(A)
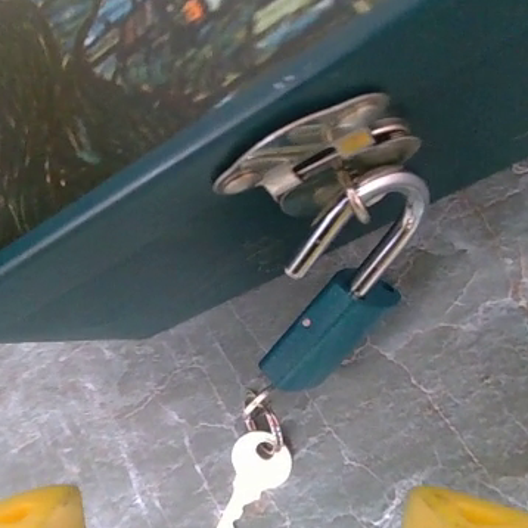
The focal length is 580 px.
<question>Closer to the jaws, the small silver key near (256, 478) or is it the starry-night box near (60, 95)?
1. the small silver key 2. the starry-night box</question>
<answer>1. the small silver key</answer>
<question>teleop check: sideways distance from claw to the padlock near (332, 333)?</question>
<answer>0.017 m right</answer>
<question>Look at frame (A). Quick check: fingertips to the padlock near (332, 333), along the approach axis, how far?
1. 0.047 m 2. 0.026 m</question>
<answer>2. 0.026 m</answer>
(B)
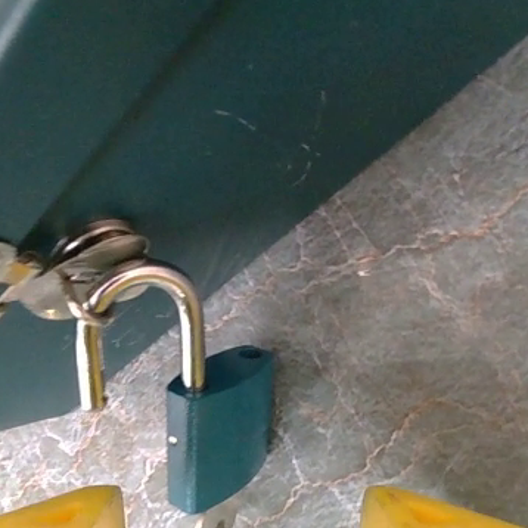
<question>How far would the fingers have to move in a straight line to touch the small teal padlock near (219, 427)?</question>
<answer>0.018 m</answer>
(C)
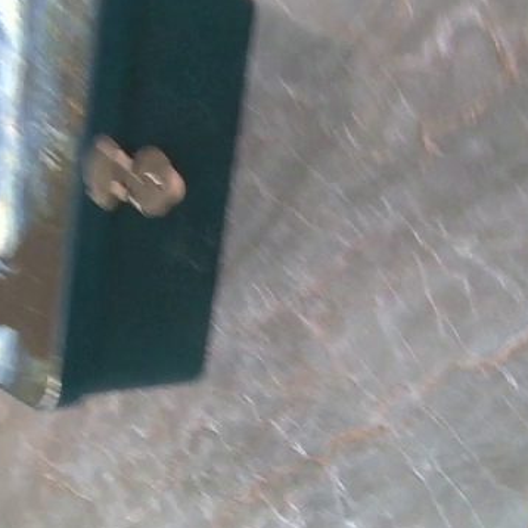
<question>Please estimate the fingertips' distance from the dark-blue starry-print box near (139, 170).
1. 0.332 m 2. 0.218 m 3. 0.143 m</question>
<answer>3. 0.143 m</answer>
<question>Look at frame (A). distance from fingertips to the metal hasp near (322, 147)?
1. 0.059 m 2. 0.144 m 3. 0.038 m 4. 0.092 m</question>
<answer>1. 0.059 m</answer>
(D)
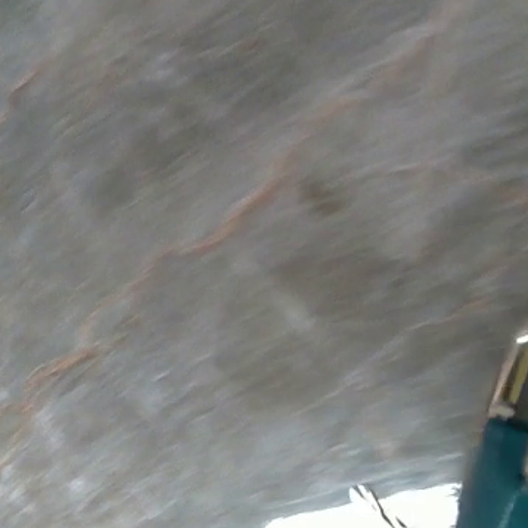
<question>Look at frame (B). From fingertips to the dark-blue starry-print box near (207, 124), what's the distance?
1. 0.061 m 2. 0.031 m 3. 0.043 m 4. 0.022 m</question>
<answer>1. 0.061 m</answer>
